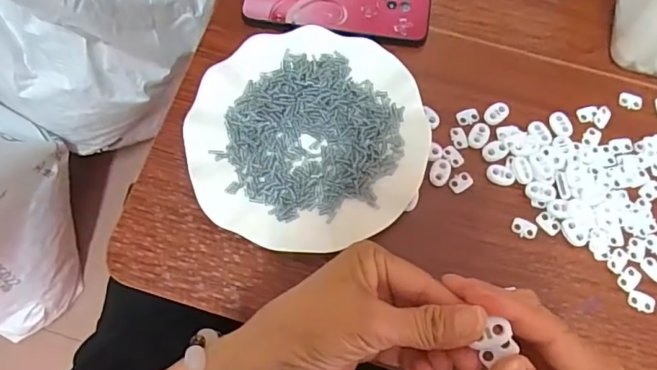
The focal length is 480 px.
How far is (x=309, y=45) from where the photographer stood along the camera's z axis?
0.414 m

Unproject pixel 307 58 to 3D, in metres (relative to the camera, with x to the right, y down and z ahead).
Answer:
(-0.017, -0.107, 0.407)

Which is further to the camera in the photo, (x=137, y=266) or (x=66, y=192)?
(x=66, y=192)

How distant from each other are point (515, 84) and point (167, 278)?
331 mm

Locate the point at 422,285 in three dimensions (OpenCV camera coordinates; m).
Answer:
(0.051, 0.054, 0.262)

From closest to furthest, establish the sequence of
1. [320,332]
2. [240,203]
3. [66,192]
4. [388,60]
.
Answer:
1. [320,332]
2. [240,203]
3. [388,60]
4. [66,192]

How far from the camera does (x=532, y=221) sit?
380 mm

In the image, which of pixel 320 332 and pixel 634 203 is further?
pixel 634 203

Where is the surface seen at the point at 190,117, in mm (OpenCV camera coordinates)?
(-108, -53, 381)

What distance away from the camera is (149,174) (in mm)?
391

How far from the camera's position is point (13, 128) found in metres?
0.740

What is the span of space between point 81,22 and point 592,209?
1.982 feet

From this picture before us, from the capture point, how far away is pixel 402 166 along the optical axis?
1.239 ft

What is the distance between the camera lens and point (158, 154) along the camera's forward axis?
39.8 cm

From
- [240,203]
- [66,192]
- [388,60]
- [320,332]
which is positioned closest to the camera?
[320,332]

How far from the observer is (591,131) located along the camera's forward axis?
15.91 inches

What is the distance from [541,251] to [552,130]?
0.103m

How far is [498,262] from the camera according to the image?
0.373 metres

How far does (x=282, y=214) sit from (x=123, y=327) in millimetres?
259

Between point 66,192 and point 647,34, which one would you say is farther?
point 66,192

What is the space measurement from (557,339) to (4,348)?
97.1 centimetres

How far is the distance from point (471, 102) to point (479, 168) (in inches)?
2.43

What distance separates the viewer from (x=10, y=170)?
26.64 inches
